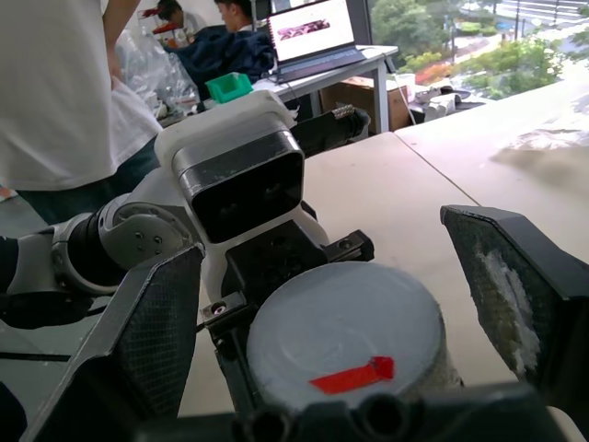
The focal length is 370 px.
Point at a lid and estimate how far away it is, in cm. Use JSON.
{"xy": [340, 346], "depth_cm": 8.1}
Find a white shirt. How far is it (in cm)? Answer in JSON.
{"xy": [63, 91], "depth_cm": 80.2}
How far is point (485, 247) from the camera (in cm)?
8.0
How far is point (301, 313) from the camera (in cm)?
8.8
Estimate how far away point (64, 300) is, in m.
0.261
